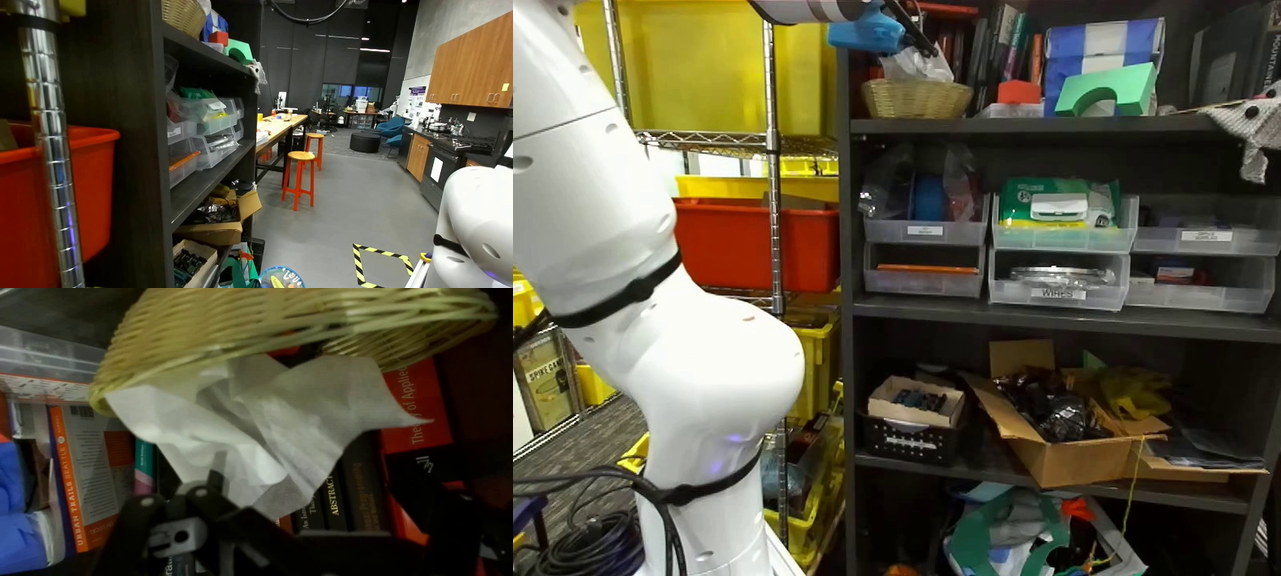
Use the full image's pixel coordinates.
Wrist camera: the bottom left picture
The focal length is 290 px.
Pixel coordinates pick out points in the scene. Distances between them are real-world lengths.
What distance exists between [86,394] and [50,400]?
3.4 centimetres

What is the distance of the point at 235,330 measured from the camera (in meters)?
0.110

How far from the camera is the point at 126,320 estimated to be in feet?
0.522

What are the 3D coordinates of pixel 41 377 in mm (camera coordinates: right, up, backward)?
(-158, 40, -215)

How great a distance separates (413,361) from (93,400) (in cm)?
20.1

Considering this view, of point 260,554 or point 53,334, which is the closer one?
point 260,554

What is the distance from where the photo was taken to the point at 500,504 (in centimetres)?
19.8

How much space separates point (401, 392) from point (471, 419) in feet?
0.168

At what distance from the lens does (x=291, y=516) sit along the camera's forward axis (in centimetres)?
30.0

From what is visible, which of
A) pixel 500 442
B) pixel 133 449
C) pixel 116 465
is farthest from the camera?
pixel 133 449

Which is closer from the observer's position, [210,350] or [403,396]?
[210,350]

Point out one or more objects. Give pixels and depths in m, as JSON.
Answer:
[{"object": "basket", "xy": [241, 324], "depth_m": 0.112}]

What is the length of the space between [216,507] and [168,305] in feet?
0.317

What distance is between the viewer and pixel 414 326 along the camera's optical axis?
0.593 feet

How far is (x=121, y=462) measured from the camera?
379mm

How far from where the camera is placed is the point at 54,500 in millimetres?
298

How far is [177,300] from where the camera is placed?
13.5 centimetres

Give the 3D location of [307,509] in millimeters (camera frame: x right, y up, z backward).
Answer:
(51, -77, -293)
